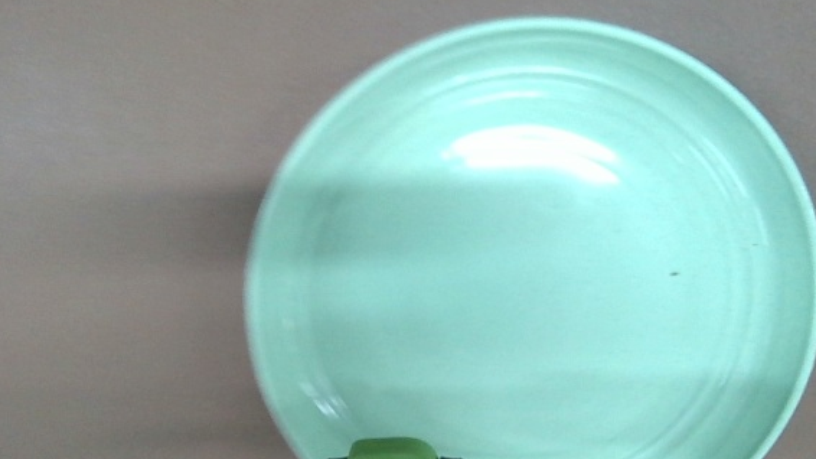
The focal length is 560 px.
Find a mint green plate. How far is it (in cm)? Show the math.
Pixel: (537, 259)
Edge pixels: (274, 185), (812, 364)
Span in the image = √((812 - 274)² + (364 - 185)²) = 567 px
Real span ≈ 19.3 cm
Depth = focal length · real span / span in the image = 560 · 19.3 / 567 = 19.1 cm
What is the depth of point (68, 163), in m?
0.214
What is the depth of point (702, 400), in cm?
21.3
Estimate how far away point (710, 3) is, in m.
0.187
